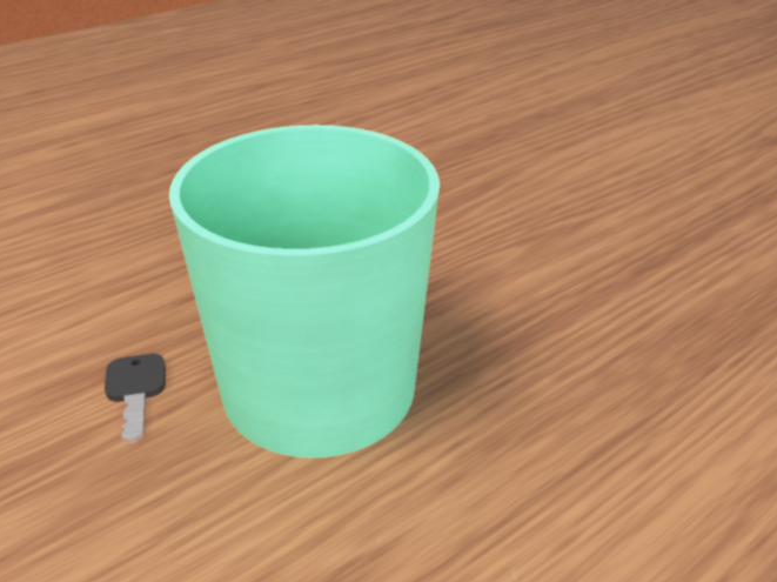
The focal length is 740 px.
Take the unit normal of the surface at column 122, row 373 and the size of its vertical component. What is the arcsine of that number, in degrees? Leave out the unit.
90
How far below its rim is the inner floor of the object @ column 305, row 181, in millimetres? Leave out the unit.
91
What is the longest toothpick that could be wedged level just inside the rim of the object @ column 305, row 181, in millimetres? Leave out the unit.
85
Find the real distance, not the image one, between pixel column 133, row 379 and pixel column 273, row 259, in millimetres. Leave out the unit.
122
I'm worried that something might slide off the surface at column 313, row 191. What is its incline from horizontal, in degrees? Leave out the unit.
87
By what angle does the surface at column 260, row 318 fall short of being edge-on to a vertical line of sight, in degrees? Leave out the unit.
3
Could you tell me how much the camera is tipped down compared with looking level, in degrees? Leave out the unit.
36
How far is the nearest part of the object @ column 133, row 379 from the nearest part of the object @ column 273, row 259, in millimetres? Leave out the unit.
24
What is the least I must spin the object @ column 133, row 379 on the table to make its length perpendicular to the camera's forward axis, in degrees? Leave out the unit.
77
